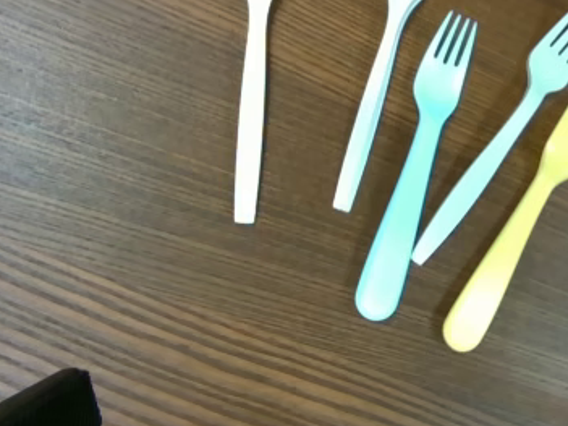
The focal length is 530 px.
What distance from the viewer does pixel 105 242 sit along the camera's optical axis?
244mm

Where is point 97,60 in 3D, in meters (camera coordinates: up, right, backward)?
(0.069, -0.083, -0.248)

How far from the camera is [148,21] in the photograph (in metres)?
0.25

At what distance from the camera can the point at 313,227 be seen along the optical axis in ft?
0.84

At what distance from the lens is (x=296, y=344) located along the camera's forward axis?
0.25 meters

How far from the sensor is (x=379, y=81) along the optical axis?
26.0cm

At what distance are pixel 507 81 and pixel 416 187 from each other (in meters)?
0.08

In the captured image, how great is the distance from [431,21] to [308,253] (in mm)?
139

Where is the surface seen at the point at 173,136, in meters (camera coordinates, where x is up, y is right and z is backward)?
(0.035, -0.050, -0.250)

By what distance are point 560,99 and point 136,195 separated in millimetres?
231

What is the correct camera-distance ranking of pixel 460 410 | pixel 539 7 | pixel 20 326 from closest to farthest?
pixel 20 326 → pixel 460 410 → pixel 539 7

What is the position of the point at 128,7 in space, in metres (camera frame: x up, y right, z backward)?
(0.095, -0.071, -0.251)

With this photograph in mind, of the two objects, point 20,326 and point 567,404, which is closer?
point 20,326

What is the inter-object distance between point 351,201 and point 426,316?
7.0 centimetres

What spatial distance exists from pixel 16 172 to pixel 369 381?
0.19 meters

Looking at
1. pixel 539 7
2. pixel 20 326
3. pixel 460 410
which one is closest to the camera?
pixel 20 326

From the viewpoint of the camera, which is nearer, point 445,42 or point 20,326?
point 20,326

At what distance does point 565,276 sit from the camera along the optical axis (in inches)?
10.76

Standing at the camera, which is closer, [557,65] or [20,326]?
[20,326]

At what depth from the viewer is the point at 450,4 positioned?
27.4 cm

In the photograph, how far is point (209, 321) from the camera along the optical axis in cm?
24.8

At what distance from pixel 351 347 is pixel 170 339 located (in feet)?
0.28

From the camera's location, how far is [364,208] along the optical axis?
0.26 m
